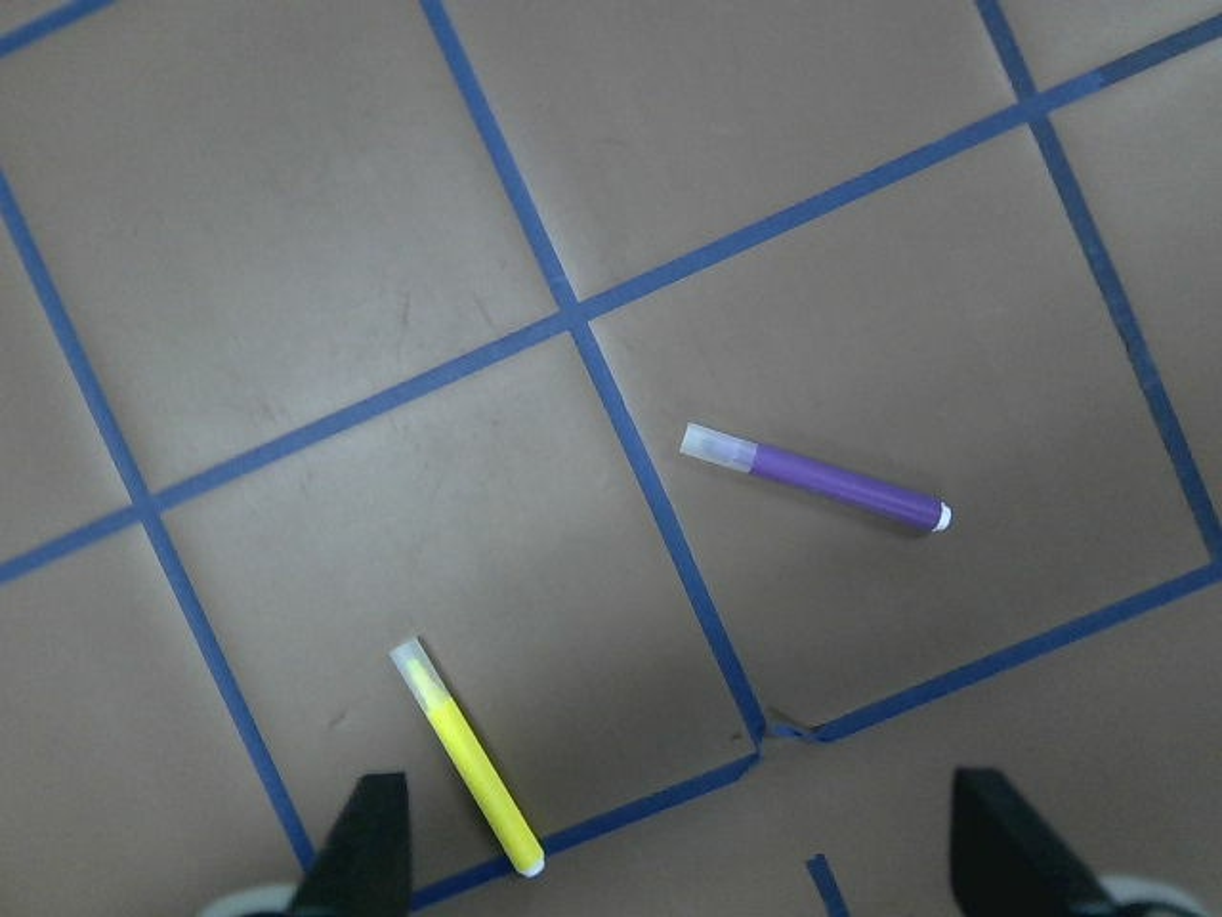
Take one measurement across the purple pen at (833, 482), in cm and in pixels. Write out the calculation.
Physical size: about 13.3 cm
Edges: (683, 436), (949, 519)
Size in the image = sqrt((949 - 683)^2 + (519 - 436)^2) = 279 px
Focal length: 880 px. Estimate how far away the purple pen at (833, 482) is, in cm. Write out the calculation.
Depth = focal length * physical size / size in the image = 880 * 13.3 / 279 = 41.9 cm
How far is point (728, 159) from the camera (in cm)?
42.6
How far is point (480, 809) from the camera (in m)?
0.45
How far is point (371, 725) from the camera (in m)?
0.45
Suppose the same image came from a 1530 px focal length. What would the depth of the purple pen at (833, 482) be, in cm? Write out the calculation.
Depth = focal length * physical size / size in the image = 1530 * 13.3 / 279 = 72.9 cm
